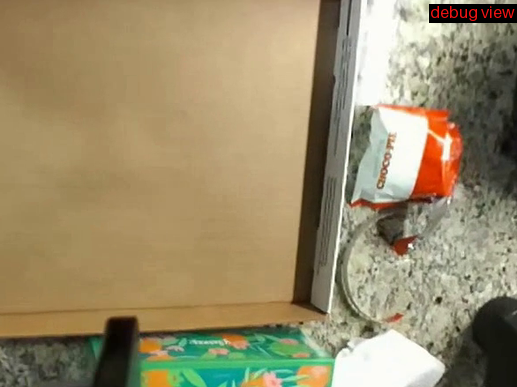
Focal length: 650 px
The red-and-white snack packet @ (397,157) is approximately 93 mm in width.
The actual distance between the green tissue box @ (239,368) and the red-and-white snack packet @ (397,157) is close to 251 mm.
